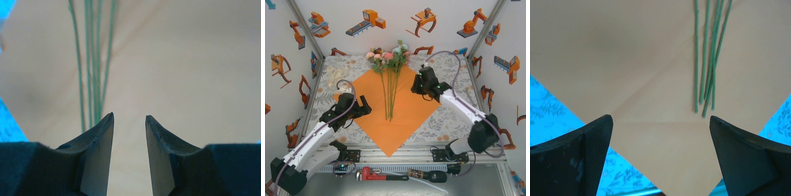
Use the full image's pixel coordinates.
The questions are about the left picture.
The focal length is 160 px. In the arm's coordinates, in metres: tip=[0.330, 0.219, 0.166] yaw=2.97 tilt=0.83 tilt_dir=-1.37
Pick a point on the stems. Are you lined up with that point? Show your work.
Stems: at (93, 61)
Going straight down, the gripper lands at: (162, 99)
Error right in the picture: about -0.144 m
Error up in the picture: about 0.072 m
Picture right, in the arm's axes = (cos(yaw), sin(yaw)) = (cos(2.97), sin(2.97)) = (-0.985, 0.171)
Picture up, in the arm's axes = (-sin(yaw), cos(yaw)) = (-0.171, -0.985)
Move = error right * picture right + error up * picture up = -0.144 * (-0.985, 0.171) + 0.072 * (-0.171, -0.985) = (0.130, -0.096) m
New position = tip + move = (0.330, 0.219) + (0.130, -0.096) = (0.460, 0.123) m
Distance to move = sqrt(0.130^2 + (-0.096)^2) = 0.162 m
Lined up (within 0.02 m)? 0.162 >= 0.02, so no
